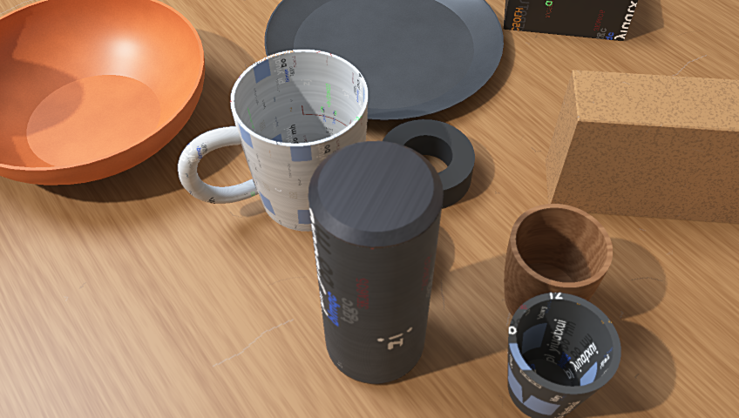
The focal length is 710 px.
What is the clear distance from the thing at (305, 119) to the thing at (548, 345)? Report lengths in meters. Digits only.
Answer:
0.12
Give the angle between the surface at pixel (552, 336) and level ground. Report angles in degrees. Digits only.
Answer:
82
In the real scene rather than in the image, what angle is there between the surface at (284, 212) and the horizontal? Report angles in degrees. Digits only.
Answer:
84
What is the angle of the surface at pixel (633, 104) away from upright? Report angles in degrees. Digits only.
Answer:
90
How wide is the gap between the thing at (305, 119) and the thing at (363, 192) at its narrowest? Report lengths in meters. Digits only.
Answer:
0.05
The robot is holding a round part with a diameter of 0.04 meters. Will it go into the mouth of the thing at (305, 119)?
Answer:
yep
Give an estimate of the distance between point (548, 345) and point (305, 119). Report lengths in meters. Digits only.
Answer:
0.20
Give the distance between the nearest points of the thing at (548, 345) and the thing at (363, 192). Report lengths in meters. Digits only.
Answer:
0.04
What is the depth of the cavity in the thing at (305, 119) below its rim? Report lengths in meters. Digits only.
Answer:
0.08
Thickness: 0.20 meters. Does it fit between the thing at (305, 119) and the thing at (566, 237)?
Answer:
nope
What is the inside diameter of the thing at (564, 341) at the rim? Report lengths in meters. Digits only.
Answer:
0.04
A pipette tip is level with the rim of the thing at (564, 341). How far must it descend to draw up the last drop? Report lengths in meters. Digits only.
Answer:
0.05
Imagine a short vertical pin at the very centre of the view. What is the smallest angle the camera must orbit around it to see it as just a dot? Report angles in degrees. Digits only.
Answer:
37
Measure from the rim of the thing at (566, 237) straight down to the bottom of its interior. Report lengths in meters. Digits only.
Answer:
0.05
